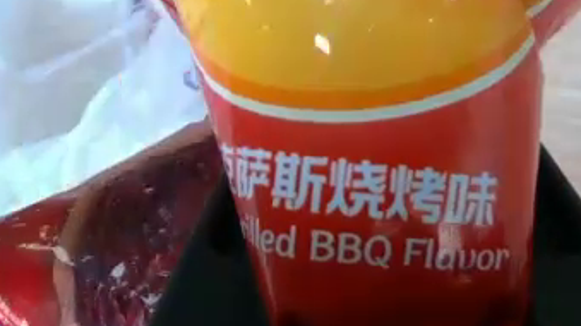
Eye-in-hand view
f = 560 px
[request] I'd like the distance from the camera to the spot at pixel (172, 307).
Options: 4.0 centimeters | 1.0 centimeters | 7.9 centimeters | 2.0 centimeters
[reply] 7.9 centimeters
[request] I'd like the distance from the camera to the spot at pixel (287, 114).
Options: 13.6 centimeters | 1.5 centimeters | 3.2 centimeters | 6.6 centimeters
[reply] 6.6 centimeters
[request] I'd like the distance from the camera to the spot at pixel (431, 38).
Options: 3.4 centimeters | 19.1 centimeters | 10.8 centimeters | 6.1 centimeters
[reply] 6.1 centimeters
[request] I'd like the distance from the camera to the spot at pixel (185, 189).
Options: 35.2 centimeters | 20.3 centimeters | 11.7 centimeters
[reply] 11.7 centimeters
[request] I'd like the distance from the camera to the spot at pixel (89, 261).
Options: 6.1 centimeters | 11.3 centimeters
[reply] 11.3 centimeters
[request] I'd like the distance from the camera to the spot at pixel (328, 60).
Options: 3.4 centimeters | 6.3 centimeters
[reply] 6.3 centimeters
